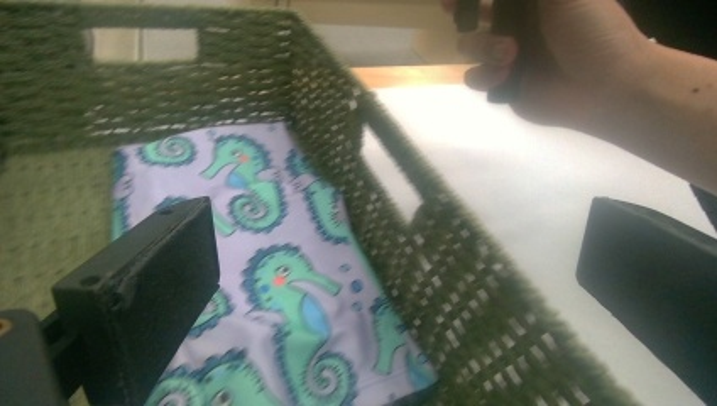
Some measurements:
Q1. For this photo, is point column 699, row 173 or point column 147, row 378 closer to the camera?
A1. point column 147, row 378

Q2. how far is it point column 146, row 323 to point column 0, row 171
A2. 33.5 cm

Q3. Depth to point column 301, row 188, please.
A3. 30.1 cm

Q4. Checking: how far is point column 0, row 171 from my camera right now?
A4. 28.8 cm

Q5. Is the distance from the camera to point column 531, row 225 smaller than the distance from the camera to point column 437, row 219?
A5. nope

Q6. Estimate depth: point column 146, row 323.
A6. 6.4 cm

